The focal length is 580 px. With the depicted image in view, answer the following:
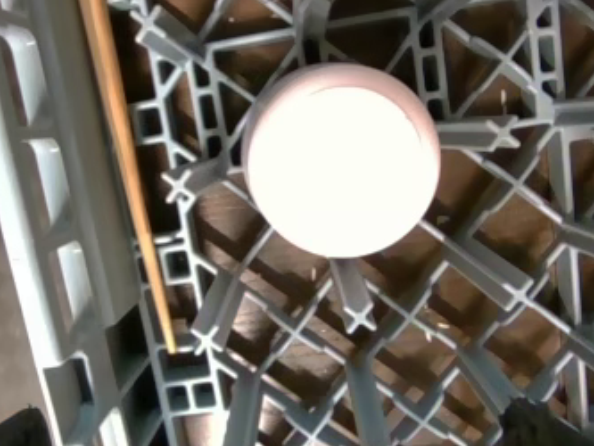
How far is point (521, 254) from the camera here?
0.926ft

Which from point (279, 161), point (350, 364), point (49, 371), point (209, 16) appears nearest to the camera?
point (279, 161)

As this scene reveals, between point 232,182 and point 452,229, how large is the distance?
0.106 meters

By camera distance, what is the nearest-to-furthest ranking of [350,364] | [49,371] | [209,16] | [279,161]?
1. [279,161]
2. [49,371]
3. [209,16]
4. [350,364]

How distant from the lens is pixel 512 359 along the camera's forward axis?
0.289 metres

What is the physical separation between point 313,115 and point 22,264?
0.350ft

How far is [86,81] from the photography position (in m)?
0.249

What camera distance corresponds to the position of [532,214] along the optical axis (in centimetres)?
27.4

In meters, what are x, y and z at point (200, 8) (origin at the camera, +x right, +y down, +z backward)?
(-0.044, -0.098, -0.265)

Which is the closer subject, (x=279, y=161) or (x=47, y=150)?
(x=279, y=161)

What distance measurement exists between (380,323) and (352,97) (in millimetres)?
141

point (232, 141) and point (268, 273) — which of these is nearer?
point (232, 141)

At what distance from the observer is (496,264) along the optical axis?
21.8 cm

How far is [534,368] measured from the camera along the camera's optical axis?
0.290m

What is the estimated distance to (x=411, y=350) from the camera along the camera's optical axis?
28.6cm

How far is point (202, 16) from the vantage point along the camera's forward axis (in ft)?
0.872

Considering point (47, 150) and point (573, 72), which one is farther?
point (573, 72)

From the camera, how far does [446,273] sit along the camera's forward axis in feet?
0.932

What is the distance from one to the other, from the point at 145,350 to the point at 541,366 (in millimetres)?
195

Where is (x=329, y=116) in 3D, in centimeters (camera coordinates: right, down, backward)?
(0.9, -3.0, -16.9)

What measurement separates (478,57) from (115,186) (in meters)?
0.172

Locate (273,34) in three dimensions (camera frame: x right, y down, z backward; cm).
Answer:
(-1.0, -8.2, -25.5)

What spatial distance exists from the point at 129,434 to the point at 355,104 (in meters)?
0.166
